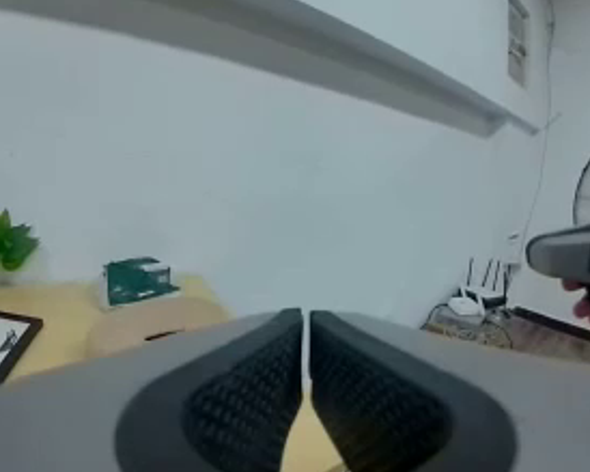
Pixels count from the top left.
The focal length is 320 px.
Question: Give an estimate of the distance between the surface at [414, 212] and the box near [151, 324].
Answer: 128.3 cm

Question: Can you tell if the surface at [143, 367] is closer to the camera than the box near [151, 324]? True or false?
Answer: true

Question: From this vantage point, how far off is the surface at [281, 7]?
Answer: 74.1 cm

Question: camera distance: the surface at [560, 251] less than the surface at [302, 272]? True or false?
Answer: true

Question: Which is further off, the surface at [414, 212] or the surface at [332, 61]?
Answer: the surface at [414, 212]

